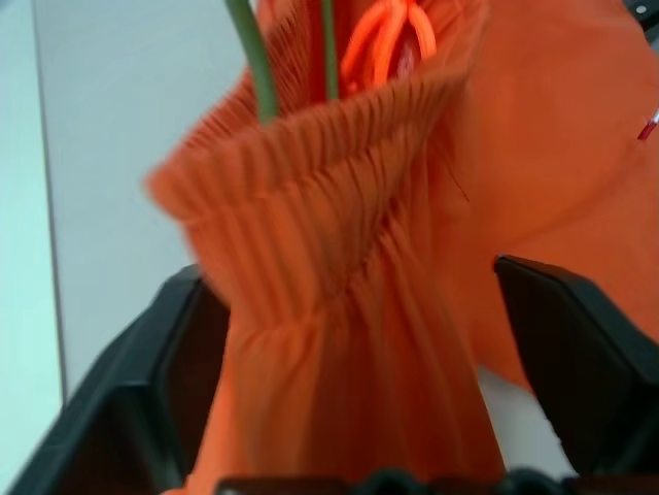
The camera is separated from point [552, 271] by 0.08m.
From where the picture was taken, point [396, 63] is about 0.13m away.
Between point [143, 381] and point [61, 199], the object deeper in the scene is point [61, 199].
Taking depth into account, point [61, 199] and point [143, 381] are 0.35m apart.
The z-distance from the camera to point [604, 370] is 0.07m.
